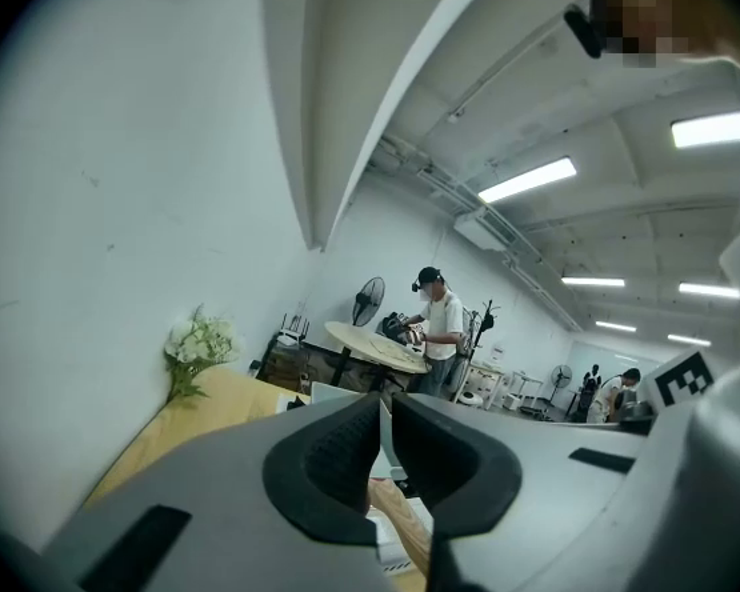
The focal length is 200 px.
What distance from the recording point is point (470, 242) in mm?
3451

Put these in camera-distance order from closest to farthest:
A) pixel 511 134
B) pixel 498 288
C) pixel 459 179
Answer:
pixel 511 134 < pixel 459 179 < pixel 498 288

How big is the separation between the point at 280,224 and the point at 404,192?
9.638ft

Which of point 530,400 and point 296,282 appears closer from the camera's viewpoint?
point 296,282

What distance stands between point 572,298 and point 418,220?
15.397 feet

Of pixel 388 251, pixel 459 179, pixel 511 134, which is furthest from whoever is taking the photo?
pixel 388 251

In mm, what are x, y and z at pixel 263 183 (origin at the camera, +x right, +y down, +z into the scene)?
(-251, -262, 411)

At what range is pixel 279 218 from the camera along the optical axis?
65.9 centimetres

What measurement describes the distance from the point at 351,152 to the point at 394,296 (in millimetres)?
2745

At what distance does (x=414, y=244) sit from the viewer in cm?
321.5

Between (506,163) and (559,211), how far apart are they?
122.4cm

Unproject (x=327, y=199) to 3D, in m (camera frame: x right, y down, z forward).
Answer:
(-0.218, -0.485, 0.952)

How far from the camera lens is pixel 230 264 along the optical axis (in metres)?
0.433

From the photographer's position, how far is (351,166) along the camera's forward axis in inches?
23.68

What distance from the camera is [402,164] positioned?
250.4 centimetres

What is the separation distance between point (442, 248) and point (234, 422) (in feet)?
11.648

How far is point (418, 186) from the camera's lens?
3.140m

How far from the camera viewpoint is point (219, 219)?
308 millimetres

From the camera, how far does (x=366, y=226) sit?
300.6 centimetres

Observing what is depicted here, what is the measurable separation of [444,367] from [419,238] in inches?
90.94

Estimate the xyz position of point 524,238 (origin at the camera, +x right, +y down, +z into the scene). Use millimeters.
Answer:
(2394, -921, 2581)

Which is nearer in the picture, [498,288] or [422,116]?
[422,116]

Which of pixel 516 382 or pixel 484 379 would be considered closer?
pixel 484 379
